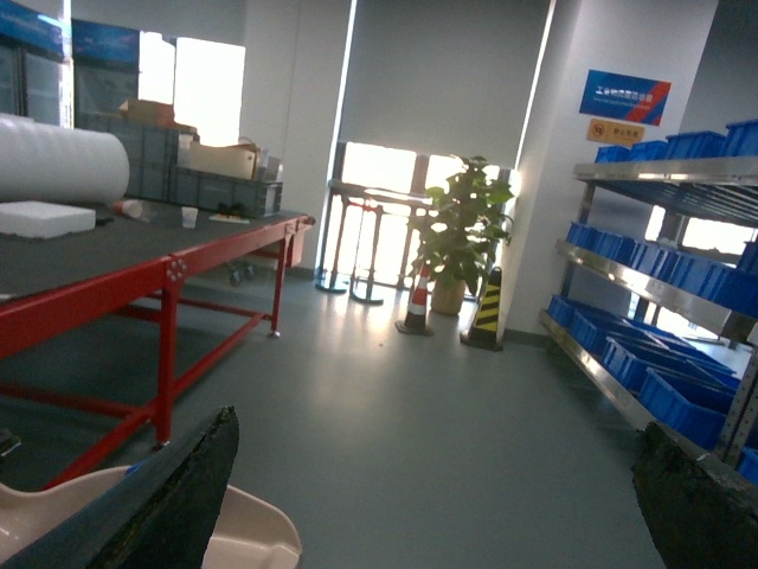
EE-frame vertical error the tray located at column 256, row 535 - down 28.6 cm
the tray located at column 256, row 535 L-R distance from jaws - left 11.6 cm
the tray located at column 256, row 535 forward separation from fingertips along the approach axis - 15.2 cm
